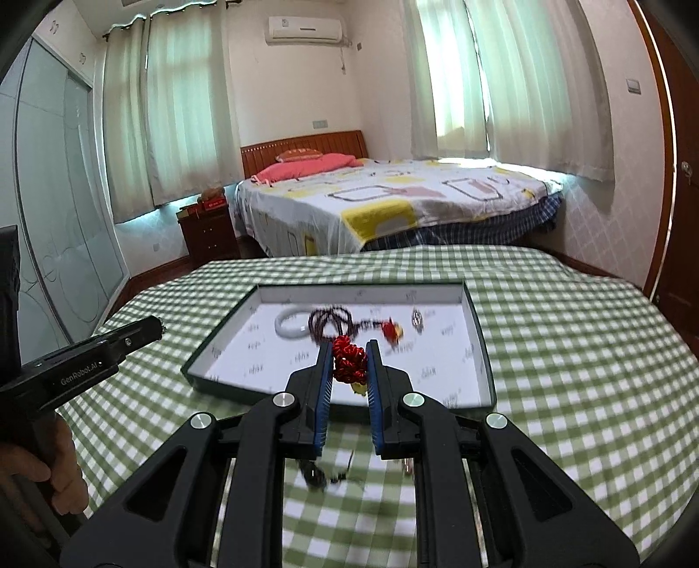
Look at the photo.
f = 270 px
what depth is the red knotted ornament at (x=349, y=362) at
a) 0.05m b) 0.08m c) 0.03m d) 0.12m
d
Could you work out the distance between the red knotted ornament at (x=349, y=362) and the point at (x=214, y=183)?
a) 2.57m b) 21.24m c) 5.19m d) 10.50m
a
Does the point at (x=330, y=128) fall at a range of less than 1.9m from the camera?
a) Yes b) No
b
depth of the point at (x=214, y=183)
a) 1.17m b) 2.15m c) 0.63m d) 3.97m
b
Quick one: how much further out is the point at (x=397, y=185) than the point at (x=310, y=445)?
a) 0.93m b) 1.39m
a
